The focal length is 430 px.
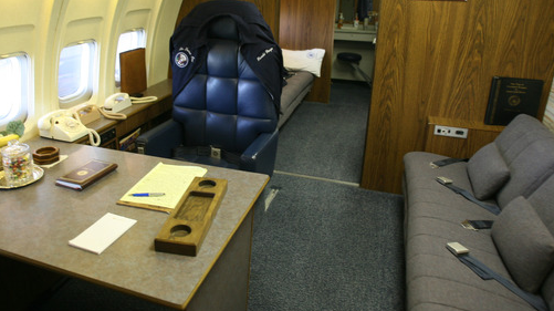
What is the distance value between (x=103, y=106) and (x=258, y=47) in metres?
1.37

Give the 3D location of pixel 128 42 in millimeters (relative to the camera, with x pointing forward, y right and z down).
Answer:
(4160, -1515, -1151)

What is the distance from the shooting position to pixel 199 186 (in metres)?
2.03

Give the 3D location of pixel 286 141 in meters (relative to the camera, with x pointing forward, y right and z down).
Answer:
(5.24, 0.10, -0.18)

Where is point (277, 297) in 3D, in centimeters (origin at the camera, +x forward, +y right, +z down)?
(269, -1, 88)

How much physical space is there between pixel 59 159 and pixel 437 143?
2.86m

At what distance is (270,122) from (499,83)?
1798mm

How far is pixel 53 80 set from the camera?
2939mm

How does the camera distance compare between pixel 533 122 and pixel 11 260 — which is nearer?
pixel 11 260

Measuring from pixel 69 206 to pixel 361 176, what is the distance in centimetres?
289

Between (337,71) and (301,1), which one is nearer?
(301,1)

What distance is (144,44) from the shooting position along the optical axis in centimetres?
434

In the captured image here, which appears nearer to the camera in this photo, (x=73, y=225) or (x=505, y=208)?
(x=73, y=225)

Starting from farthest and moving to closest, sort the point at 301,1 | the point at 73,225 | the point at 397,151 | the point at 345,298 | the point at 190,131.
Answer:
the point at 301,1
the point at 397,151
the point at 190,131
the point at 345,298
the point at 73,225

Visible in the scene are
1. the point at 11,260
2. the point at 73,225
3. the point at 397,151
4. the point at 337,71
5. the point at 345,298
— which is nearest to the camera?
the point at 73,225

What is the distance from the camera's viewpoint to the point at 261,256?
3051mm

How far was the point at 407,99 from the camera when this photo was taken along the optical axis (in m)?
3.78

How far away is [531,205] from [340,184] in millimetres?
1899

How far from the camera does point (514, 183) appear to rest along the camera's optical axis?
275 centimetres

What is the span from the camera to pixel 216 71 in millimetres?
3156

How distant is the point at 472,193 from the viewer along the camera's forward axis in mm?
3059

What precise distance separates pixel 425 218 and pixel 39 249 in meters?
2.13

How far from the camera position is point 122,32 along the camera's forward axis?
3766 millimetres
